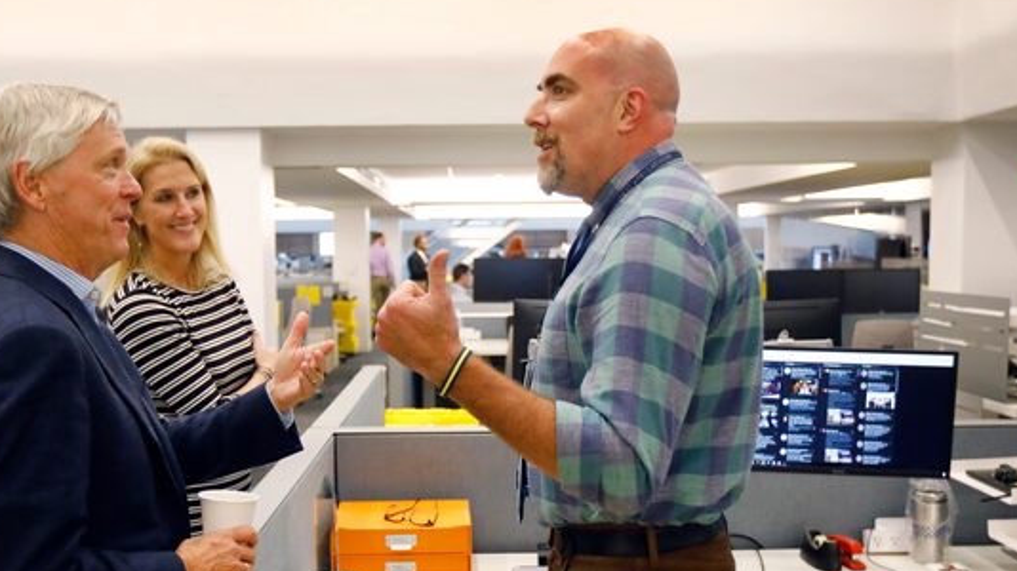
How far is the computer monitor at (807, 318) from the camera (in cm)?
334.0
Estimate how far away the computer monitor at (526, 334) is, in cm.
339.6
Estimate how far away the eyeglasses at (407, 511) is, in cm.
197.6
